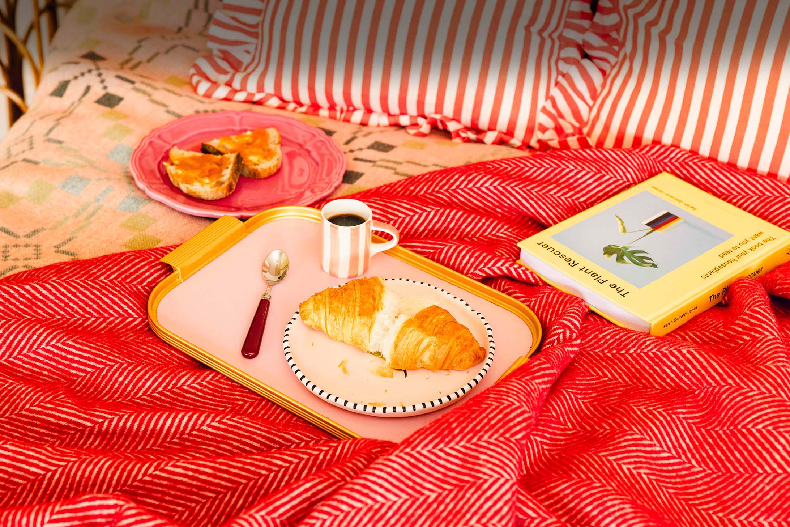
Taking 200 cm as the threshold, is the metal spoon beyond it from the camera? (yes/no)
No.

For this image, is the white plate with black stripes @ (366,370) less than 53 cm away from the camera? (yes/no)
No.

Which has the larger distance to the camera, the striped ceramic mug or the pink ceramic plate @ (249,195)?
That's the pink ceramic plate.

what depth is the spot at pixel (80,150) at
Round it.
140 cm, roughly.

